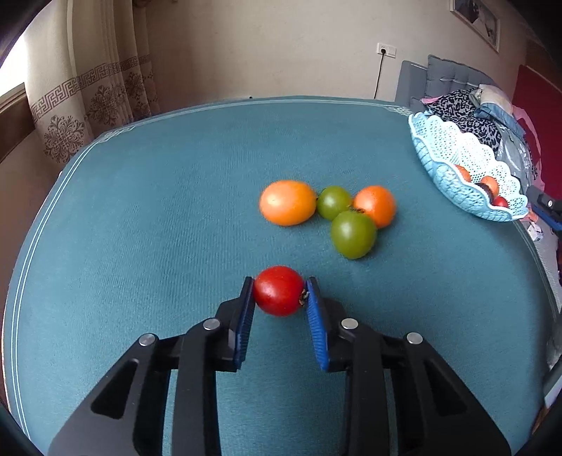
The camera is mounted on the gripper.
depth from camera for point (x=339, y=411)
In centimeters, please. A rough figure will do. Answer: Estimated at 9 cm.
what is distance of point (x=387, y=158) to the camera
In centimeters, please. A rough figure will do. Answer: I'd estimate 26 cm.
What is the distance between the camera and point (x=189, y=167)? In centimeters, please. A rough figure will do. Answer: 23 cm.
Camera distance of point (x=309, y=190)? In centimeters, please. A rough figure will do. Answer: Roughly 17 cm.
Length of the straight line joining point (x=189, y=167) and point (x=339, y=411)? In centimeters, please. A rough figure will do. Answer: Looks like 26 cm.
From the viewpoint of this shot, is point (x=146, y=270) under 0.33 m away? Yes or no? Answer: Yes.
